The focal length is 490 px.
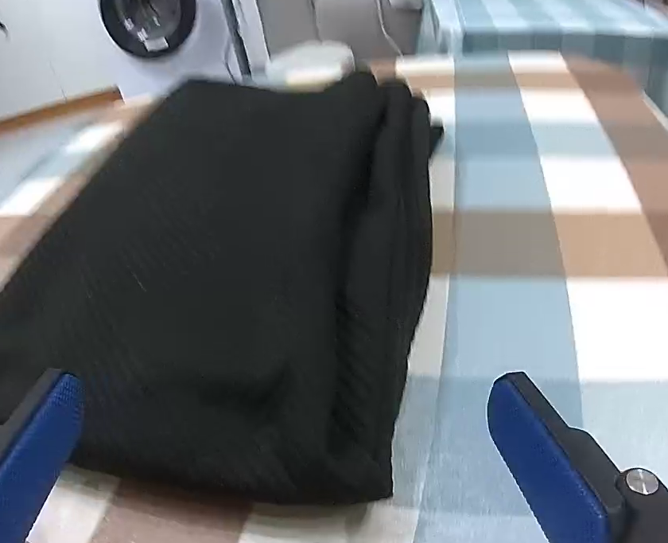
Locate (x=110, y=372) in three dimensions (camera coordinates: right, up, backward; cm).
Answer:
(-10.1, -4.8, -20.2)

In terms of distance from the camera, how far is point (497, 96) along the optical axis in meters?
0.421

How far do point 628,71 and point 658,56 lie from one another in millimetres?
94

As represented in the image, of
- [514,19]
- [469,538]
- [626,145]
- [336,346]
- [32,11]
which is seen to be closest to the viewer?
[469,538]

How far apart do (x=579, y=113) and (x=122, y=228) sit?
385 millimetres

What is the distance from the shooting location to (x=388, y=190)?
294mm

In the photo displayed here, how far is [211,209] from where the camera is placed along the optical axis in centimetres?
28.3

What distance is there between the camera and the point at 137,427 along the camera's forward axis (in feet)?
0.593

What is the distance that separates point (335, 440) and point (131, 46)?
2204 millimetres

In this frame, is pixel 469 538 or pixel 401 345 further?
pixel 401 345

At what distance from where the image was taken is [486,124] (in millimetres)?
381

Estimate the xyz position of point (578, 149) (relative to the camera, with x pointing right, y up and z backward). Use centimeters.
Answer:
(19.2, 9.0, -33.3)

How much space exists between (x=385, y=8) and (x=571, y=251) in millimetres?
1582

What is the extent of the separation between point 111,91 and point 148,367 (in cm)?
243.5

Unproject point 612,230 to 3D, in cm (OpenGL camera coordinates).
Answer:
(17.2, 2.2, -26.1)

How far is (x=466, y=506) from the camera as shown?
0.160 m

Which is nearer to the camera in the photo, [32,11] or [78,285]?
[78,285]

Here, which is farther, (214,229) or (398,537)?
(214,229)

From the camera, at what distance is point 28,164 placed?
1.898 m

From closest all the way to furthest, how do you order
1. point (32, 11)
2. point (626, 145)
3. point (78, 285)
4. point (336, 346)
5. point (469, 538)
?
point (469, 538), point (336, 346), point (78, 285), point (626, 145), point (32, 11)

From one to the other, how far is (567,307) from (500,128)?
0.200 metres

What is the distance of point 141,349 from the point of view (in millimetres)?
210

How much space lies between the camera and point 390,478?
158 millimetres
